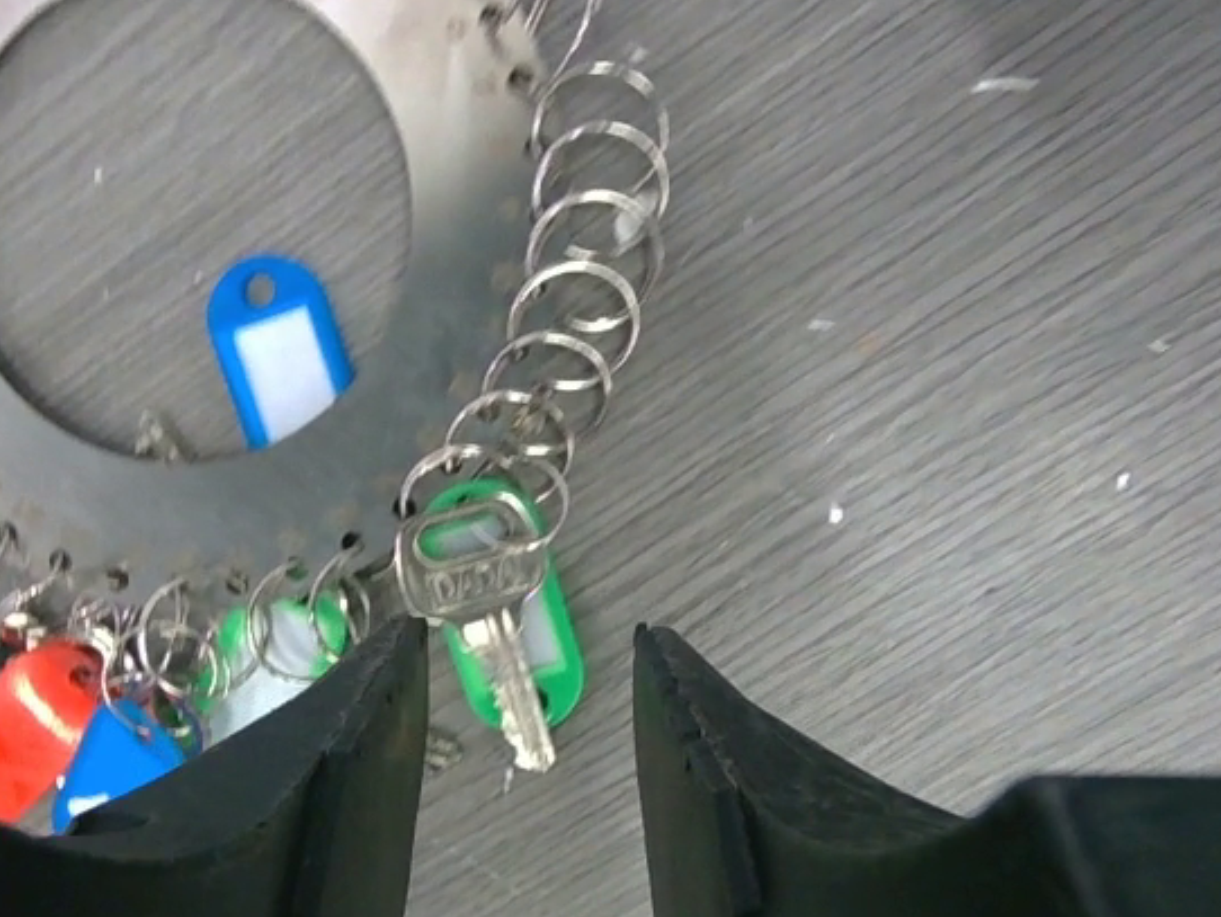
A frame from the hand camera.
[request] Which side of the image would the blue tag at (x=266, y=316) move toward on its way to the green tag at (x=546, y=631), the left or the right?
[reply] right
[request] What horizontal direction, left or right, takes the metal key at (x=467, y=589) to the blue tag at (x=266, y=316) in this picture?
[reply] left
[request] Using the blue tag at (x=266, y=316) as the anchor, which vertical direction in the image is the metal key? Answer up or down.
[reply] down
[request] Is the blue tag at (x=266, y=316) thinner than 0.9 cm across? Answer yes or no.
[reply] No
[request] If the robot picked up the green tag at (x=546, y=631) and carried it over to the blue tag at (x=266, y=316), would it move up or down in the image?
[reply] up
